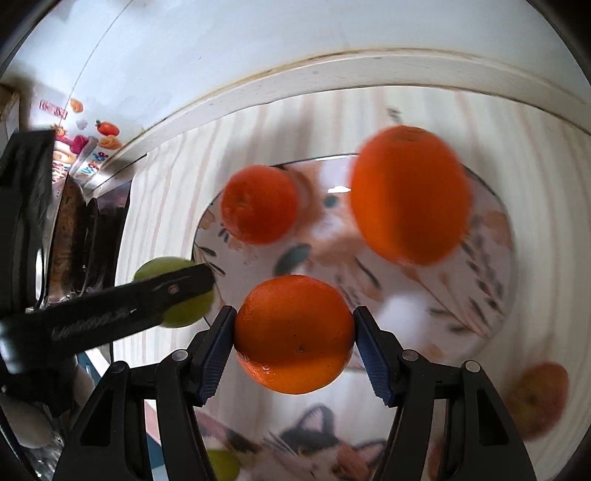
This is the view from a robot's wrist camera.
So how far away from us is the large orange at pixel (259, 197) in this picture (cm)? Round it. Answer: About 16 cm from the camera.
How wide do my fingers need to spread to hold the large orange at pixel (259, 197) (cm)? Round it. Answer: My estimate is 6 cm.
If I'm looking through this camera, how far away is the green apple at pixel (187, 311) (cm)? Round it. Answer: Maybe 14 cm.
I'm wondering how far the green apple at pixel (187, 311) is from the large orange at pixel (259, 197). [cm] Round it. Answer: It's about 9 cm.
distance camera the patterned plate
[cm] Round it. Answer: Roughly 14 cm.
